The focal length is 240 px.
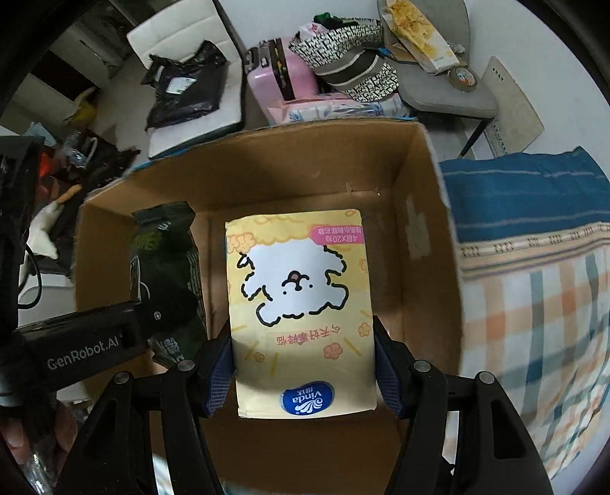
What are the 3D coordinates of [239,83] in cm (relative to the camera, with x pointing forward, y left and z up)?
(66.4, 22.6, 62.6)

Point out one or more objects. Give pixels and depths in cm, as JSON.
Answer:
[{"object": "box", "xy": [419, 236], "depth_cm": 14.3}, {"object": "patterned bag", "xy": [351, 65], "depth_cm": 51.4}, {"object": "white chair", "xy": [232, 95], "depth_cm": 65.8}, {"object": "yellow Vinda tissue pack", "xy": [297, 305], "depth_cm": 9.3}, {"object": "grey chair", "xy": [439, 76], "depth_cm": 51.6}, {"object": "pink suitcase", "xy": [278, 76], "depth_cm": 59.9}]

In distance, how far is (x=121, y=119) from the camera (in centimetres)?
149.8

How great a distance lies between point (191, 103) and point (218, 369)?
87.3cm

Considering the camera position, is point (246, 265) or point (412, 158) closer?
point (246, 265)

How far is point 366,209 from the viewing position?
0.204 metres

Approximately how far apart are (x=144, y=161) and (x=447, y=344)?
1.782 meters

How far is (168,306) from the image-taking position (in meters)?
0.123

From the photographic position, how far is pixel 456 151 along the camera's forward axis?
83.2 centimetres

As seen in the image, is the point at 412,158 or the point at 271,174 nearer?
the point at 412,158

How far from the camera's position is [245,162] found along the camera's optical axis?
154 millimetres

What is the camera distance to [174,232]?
13.6 centimetres

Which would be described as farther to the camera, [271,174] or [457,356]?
[271,174]

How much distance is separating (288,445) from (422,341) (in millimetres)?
142

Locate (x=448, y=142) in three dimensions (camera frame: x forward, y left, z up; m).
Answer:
(0.844, -0.673, 0.528)

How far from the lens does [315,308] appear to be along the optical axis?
0.093 meters

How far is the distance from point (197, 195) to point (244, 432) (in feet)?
0.753

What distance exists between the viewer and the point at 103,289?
19.6cm
